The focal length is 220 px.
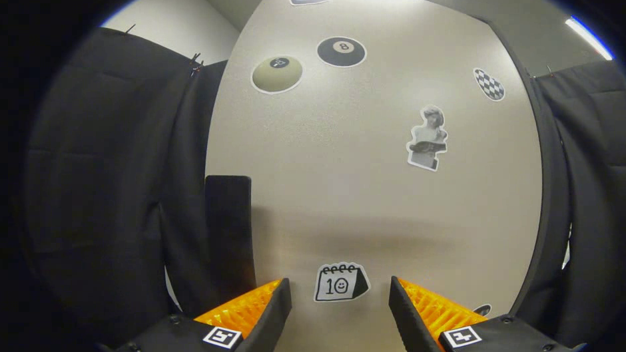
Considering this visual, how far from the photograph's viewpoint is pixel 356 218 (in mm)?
157

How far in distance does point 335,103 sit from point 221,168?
112 millimetres

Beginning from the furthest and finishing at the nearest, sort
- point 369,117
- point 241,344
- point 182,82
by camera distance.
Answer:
point 182,82, point 369,117, point 241,344

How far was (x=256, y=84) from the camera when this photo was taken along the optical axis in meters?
0.176

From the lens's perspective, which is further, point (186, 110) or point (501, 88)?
point (186, 110)

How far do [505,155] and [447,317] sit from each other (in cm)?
20.3

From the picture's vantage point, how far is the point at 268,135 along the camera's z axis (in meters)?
0.168

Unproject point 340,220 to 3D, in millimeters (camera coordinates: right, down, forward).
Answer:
(21, 38, 157)

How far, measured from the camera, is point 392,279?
135 millimetres

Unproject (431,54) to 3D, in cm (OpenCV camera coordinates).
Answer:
(12.8, -16.5, 18.0)

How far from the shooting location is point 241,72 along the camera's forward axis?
179 millimetres

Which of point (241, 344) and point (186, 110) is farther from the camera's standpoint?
point (186, 110)

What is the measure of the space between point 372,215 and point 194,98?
35.3 cm

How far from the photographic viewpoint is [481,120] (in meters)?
0.167

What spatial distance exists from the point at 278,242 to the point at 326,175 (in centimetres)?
6.9

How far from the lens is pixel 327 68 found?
177 mm

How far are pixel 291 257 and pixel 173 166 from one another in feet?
0.762

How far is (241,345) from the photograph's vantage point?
57mm

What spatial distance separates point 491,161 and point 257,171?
223 mm

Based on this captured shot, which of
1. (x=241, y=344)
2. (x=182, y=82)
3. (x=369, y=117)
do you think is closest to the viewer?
(x=241, y=344)

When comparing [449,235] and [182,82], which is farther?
[182,82]

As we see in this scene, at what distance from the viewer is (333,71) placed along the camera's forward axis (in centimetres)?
17.6

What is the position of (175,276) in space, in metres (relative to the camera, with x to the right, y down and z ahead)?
(-0.188, 0.141, 0.209)
